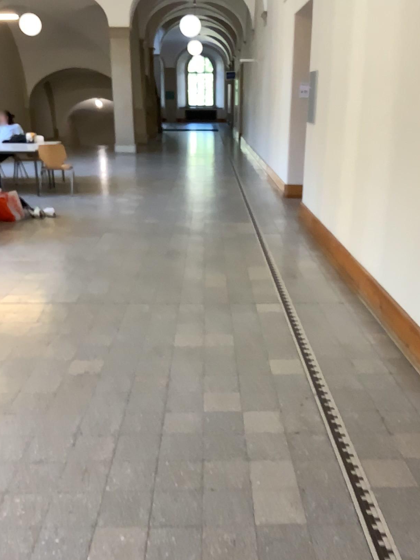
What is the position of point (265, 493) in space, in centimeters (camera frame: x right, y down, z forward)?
(23, 87, 226)

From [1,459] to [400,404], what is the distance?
6.51 feet

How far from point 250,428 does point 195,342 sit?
103 centimetres

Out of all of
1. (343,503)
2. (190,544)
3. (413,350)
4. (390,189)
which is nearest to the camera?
(190,544)

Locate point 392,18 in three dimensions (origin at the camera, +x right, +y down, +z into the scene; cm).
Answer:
(126, -180, 383)

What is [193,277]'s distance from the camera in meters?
4.92

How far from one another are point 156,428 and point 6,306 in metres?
2.06

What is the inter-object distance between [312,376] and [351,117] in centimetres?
266

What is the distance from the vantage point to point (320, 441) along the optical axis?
2.61 metres

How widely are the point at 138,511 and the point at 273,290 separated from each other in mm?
2688

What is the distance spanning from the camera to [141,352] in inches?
138

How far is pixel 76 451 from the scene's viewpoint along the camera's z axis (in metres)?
2.53

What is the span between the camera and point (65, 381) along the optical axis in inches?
124

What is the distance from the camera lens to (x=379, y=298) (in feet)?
13.3

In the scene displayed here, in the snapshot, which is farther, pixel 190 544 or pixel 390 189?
pixel 390 189

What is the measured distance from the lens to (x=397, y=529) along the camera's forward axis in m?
2.05

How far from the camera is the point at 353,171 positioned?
476 centimetres

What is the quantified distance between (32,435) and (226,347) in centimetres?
136

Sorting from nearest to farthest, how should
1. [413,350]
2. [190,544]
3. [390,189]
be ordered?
1. [190,544]
2. [413,350]
3. [390,189]

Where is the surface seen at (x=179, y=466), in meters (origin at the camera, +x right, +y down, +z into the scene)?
(-0.13, 0.82, 2.43)

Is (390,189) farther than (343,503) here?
Yes

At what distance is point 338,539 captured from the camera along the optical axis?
2.01m
